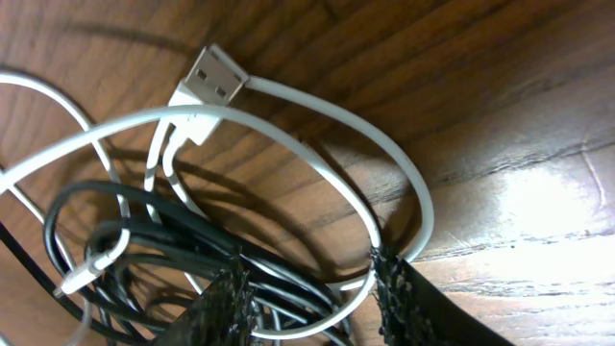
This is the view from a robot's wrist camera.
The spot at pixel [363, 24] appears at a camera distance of 6.5 centimetres.
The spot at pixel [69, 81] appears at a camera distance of 10.6 centimetres.
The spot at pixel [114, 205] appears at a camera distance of 13.8 centimetres.
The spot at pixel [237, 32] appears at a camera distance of 7.6 centimetres.
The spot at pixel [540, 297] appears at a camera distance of 8.9 centimetres.
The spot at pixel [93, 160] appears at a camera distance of 12.7 centimetres.
